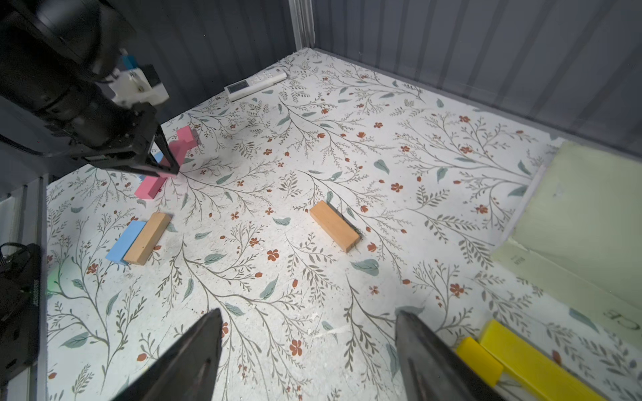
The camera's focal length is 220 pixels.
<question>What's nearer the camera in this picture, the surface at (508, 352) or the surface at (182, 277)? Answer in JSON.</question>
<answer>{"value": "surface at (508, 352)"}</answer>
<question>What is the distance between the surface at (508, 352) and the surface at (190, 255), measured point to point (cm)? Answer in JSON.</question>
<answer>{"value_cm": 36.9}</answer>
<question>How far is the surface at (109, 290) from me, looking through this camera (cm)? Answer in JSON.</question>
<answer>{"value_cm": 30.4}</answer>
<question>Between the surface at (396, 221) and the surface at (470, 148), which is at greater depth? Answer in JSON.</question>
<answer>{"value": "surface at (470, 148)"}</answer>
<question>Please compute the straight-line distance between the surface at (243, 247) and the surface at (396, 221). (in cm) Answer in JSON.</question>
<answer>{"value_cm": 21.2}</answer>
